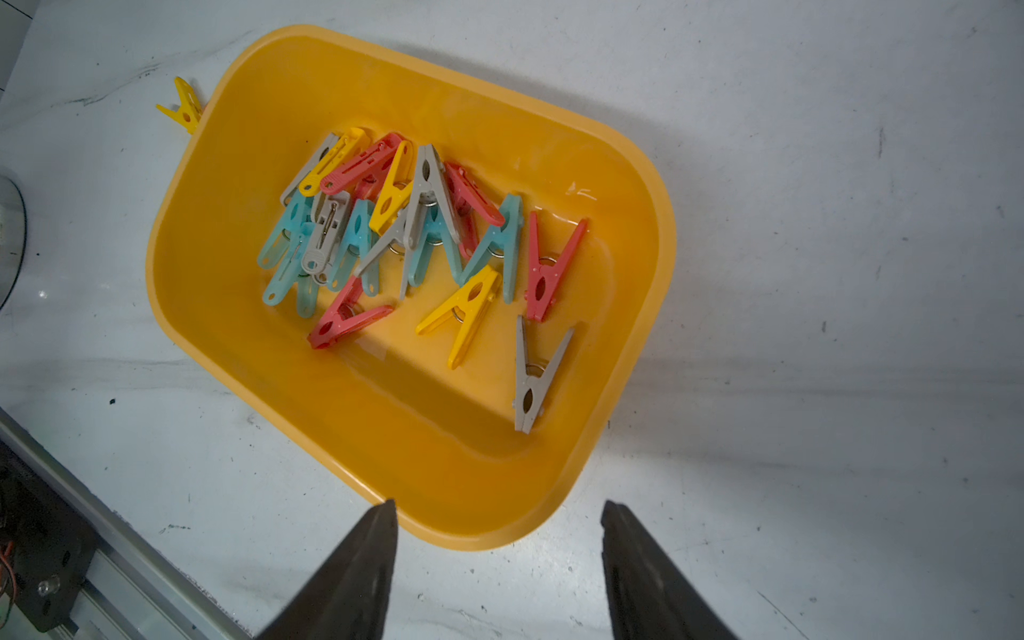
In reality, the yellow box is 16.7 centimeters wide.
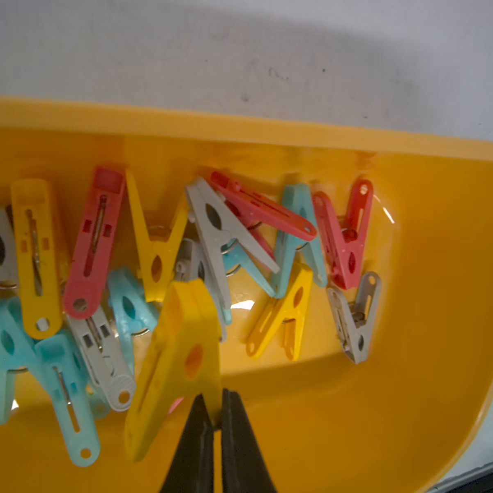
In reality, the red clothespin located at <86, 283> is 1.2 centimeters wide.
